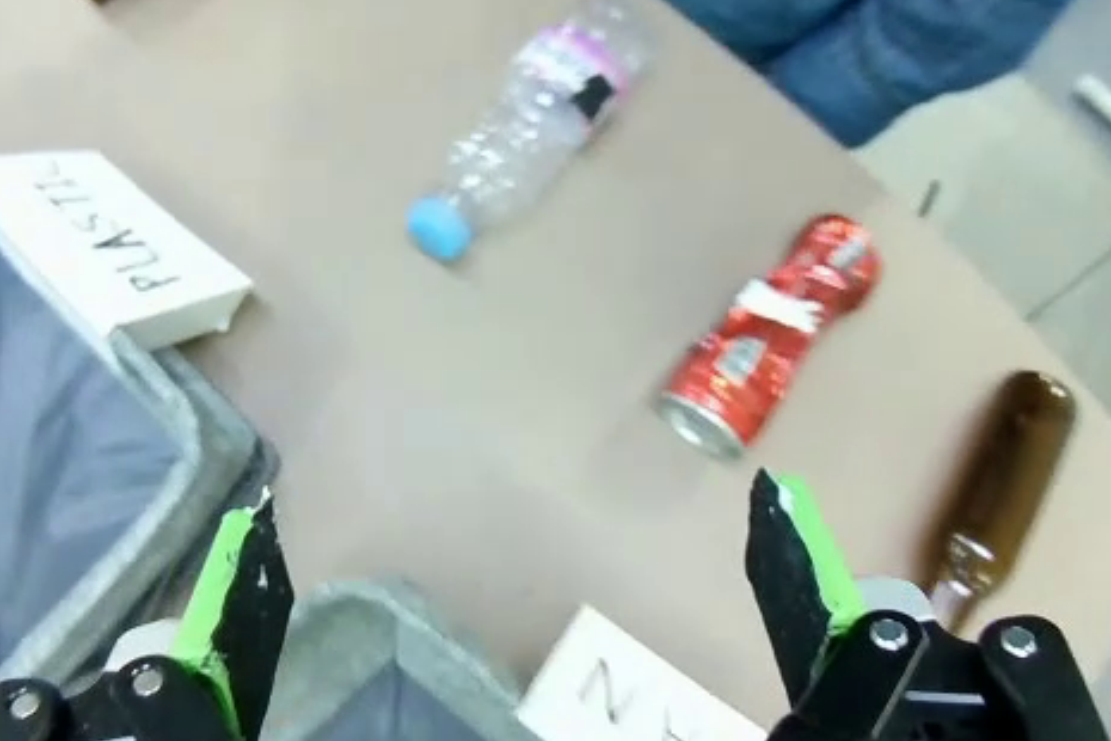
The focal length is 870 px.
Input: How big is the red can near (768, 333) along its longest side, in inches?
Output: about 5.4in
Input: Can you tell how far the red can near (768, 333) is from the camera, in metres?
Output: about 0.402m
